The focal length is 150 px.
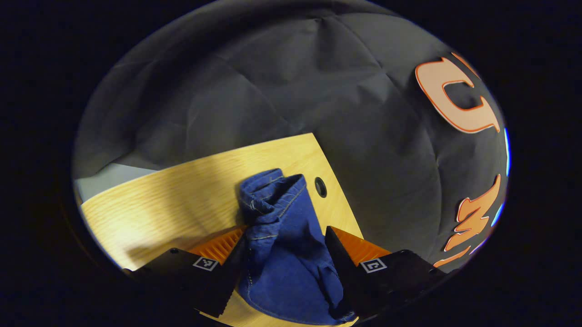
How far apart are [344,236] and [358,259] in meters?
0.04

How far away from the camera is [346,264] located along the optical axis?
0.08 metres

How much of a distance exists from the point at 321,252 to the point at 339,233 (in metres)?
0.06

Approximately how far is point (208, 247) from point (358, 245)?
12.1 centimetres

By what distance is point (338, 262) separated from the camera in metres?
0.09

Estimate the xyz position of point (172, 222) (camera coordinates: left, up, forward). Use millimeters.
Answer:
(110, -60, 93)

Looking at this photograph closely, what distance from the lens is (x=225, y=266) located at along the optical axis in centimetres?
6.6

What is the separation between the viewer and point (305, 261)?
0.14 metres

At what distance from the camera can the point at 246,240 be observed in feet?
0.37

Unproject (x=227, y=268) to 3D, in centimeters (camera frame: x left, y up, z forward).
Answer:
(4.1, -7.6, 6.6)

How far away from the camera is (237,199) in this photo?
0.512 ft

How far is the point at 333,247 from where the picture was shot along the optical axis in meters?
0.11

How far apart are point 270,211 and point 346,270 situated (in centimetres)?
9.3

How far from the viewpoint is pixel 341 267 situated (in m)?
0.08

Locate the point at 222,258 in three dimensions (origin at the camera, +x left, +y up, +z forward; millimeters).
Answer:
(47, -73, 74)

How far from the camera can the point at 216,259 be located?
71 millimetres
